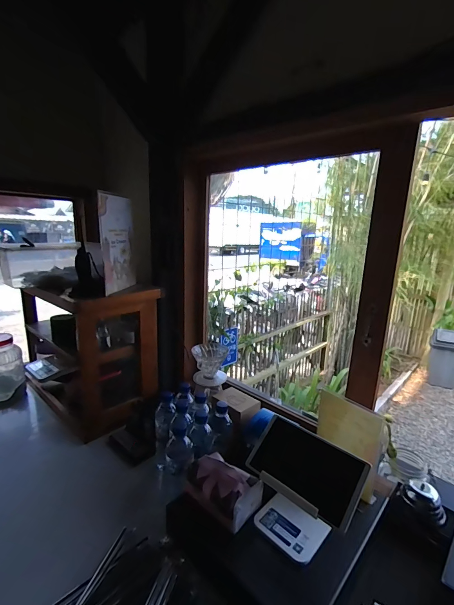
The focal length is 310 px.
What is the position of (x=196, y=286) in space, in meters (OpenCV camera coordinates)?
(-0.119, -0.061, 1.172)

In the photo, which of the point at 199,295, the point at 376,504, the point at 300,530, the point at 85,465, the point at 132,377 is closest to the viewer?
the point at 300,530

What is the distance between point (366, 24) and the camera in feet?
2.047

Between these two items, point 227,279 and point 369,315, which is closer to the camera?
point 369,315

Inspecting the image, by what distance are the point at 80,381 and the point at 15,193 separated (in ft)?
2.621

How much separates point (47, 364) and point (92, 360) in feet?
0.582

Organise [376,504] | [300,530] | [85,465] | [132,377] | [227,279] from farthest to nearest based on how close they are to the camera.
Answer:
[227,279] > [132,377] > [85,465] > [376,504] > [300,530]

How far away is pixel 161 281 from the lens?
45.08 inches

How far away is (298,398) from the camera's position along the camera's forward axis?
101.35 inches

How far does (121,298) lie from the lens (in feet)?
3.025

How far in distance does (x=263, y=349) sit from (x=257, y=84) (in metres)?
2.224

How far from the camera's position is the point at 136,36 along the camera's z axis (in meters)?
0.884

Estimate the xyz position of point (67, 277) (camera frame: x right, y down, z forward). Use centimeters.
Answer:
(-55.8, -8.6, 106.9)

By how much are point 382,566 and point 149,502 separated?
0.540 meters

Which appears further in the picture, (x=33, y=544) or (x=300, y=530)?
(x=33, y=544)

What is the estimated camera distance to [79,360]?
3.134ft

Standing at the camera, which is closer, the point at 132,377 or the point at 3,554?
the point at 3,554

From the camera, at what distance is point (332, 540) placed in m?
0.574

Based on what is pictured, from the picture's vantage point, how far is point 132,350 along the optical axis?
1045 millimetres

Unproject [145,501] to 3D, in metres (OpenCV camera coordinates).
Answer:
(-0.210, 0.511, 0.780)

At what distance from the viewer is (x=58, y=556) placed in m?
0.684

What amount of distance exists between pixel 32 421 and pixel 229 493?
883 mm

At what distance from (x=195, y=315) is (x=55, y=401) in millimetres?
592
